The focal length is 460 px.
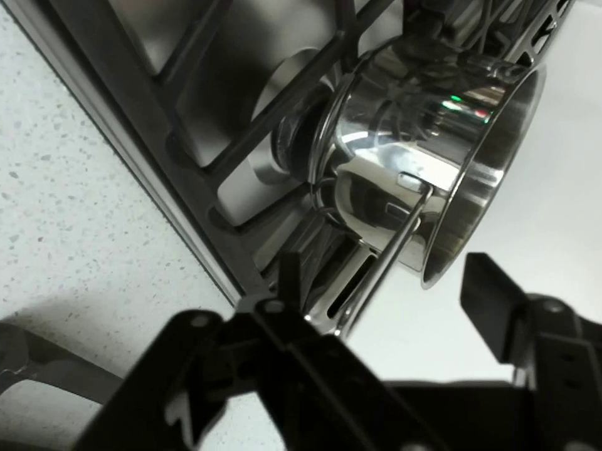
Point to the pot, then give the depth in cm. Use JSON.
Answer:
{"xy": [387, 138], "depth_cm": 30.0}

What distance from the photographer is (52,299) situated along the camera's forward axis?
258 mm

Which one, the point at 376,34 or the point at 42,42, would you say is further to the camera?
the point at 376,34

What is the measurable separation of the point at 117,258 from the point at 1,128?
0.11 meters

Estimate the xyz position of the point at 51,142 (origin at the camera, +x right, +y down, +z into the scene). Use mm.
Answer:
(-116, -39, 214)

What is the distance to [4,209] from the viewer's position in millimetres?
211

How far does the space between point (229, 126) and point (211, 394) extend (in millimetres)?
269

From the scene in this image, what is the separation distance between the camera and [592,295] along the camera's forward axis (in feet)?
1.84

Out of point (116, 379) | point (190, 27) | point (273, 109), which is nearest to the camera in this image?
point (190, 27)

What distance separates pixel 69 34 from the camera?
6.95 inches

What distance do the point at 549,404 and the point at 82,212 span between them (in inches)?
9.23

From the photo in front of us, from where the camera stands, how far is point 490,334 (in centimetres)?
14.3

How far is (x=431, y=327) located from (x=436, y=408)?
1.776ft

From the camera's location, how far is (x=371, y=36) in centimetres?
34.9

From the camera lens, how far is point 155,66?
22.2cm

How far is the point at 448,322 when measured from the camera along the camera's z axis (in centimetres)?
59.7

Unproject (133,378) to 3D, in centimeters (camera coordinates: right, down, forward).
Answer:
(-3.4, 3.1, 9.4)

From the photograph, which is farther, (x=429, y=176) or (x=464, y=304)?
(x=429, y=176)
